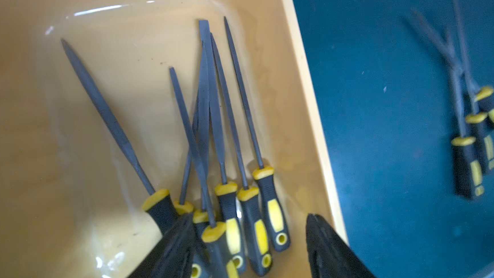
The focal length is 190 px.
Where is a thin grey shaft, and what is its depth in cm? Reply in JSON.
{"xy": [227, 29], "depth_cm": 15.0}
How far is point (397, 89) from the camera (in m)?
0.190
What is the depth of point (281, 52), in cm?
10.6
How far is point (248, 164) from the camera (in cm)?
15.2
